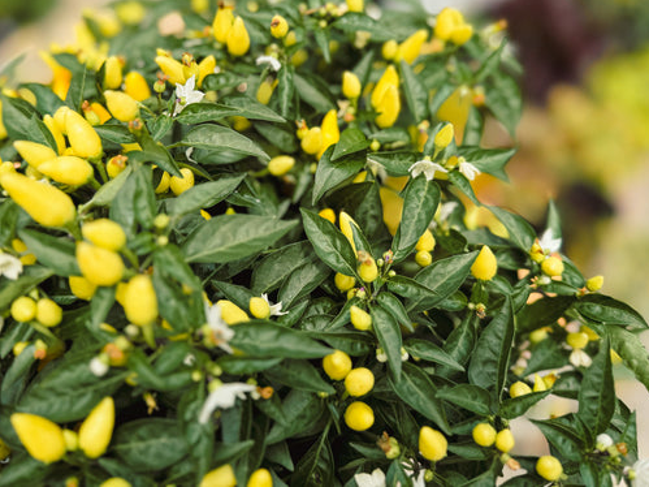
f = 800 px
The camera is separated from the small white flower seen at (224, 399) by 28.6 centimetres.
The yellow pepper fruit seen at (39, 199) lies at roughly 30.0 centimetres from the camera.
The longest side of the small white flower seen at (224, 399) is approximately 2.1 centimetres.
